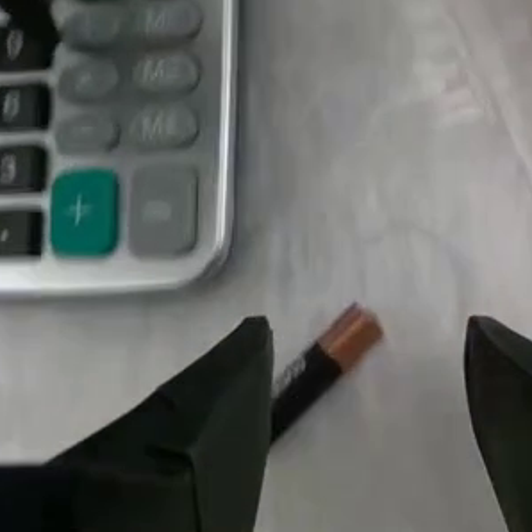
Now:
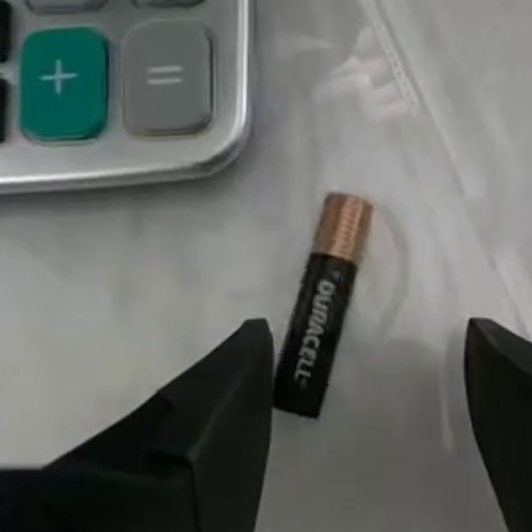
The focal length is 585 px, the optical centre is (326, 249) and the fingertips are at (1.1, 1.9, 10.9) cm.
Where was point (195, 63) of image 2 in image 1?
[182, 197]
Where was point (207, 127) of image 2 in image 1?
[194, 247]
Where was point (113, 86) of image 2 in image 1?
[121, 215]
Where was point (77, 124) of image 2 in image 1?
[94, 245]
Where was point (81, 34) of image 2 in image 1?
[96, 174]
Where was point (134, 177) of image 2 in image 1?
[137, 287]
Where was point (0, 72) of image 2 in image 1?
[38, 201]
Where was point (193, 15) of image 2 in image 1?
[184, 154]
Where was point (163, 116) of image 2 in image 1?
[158, 241]
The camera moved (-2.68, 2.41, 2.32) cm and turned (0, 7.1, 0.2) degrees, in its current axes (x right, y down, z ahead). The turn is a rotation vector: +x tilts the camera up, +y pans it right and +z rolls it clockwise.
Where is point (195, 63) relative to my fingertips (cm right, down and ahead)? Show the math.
In image 1: (182, 197)
Lens distortion: small
Without the rotation = (182, 197) rotated by (0, -7.1, -0.2) degrees = (102, 196)
Disparity in y = 196 - 63 = 133 px
Pixels from centre = 196 - 249 = -53 px
Depth = (focal length × move down - pixels from centre × move ahead) / disparity = (585 × 2.41 - (-53) × 2.32) / 133 = (1409.85 - (-122.96)) / 133 = 1532.81 / 133 = 11.5 cm
Right of the camera = (x - centre x) × depth / focal length = (195 - 326) × 11.5 / 585 = -2.6 cm
Down from the camera = (y - centre y) × depth / focal length = (63 - 249) × 11.5 / 585 = -3.7 cm
Offset = (right, down, depth) - fingertips = (-2.6, -3.7, 11.5) - (1.1, 1.9, 10.9) = (-3.7, -5.6, 0.6) cm
If I closed now, would that point be between the fingertips? no
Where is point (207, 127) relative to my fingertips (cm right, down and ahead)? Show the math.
In image 1: (194, 247)
Lens distortion: small
Without the rotation = (194, 247) rotated by (0, -7.1, -0.2) degrees = (115, 248)
Disparity in y = 248 - 127 = 121 px
Pixels from centre = 248 - 249 = -1 px
Depth = (focal length × move down - pixels from centre × move ahead) / disparity = (585 × 2.41 - (-1) × 2.32) / 121 = (1409.85 - (-2.32)) / 121 = 1412.17 / 121 = 11.7 cm
Right of the camera = (x - centre x) × depth / focal length = (207 - 326) × 11.7 / 585 = -2.4 cm
Down from the camera = (y - centre y) × depth / focal length = (127 - 249) × 11.7 / 585 = -2.4 cm
Offset = (right, down, depth) - fingertips = (-2.4, -2.4, 11.7) - (1.1, 1.9, 10.9) = (-3.5, -4.3, 0.8) cm
If I closed now, would that point be between the fingertips? no
